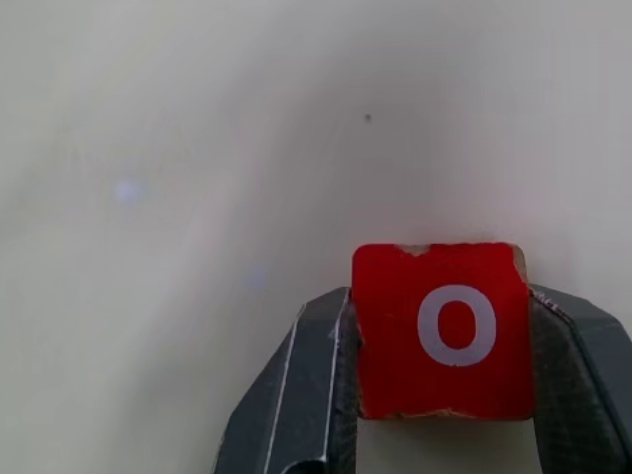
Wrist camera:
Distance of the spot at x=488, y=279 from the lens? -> Roughly 9.5 cm
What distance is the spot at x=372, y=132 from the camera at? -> Roughly 12.3 cm
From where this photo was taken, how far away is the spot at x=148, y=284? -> Roughly 11.5 cm
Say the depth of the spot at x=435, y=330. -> Roughly 9.5 cm
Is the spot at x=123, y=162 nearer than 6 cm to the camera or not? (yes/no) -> No
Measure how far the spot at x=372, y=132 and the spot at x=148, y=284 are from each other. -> Roughly 6.0 cm
